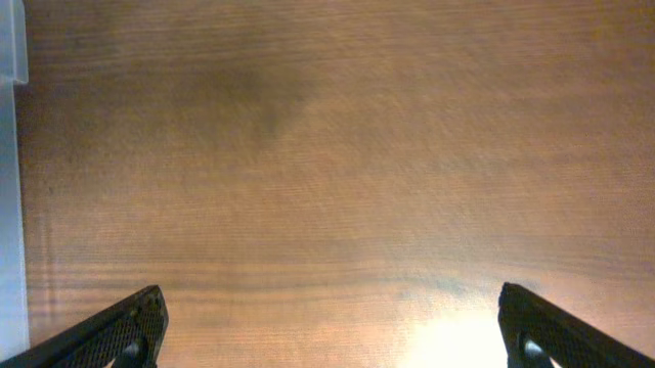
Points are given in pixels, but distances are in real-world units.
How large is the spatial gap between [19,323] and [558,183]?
1.284ft

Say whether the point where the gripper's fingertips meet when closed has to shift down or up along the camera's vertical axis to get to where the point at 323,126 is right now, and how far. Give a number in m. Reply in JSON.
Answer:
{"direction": "up", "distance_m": 0.075}

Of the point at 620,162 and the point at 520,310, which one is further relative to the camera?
the point at 620,162

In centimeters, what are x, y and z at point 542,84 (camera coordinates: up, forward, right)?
(7.0, 23.5, 15.6)

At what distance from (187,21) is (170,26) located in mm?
13

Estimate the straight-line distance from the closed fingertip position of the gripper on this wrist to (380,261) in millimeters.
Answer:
143

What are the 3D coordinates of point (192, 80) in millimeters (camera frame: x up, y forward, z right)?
(74, 239, -95)

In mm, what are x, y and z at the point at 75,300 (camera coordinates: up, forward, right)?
(-83, 233, -177)

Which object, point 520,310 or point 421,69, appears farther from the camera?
point 421,69

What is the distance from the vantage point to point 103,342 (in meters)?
0.073

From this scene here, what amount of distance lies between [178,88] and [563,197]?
11.20 inches

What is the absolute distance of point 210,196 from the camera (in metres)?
0.235

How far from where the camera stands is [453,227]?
0.759 ft

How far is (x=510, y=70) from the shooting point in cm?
23.6

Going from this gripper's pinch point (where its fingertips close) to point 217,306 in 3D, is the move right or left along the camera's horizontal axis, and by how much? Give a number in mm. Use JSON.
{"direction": "left", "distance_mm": 75}

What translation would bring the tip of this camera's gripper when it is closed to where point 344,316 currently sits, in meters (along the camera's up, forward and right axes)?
(-0.058, 0.135, 0.014)

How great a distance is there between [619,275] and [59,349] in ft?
1.004

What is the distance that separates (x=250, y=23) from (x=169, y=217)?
0.497 ft

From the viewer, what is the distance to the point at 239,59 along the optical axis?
23.9 centimetres

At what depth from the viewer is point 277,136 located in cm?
23.6

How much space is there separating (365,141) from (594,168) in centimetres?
16.2

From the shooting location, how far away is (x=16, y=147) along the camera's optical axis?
0.780ft

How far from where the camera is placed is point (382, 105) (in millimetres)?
236

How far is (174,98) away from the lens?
0.239 metres
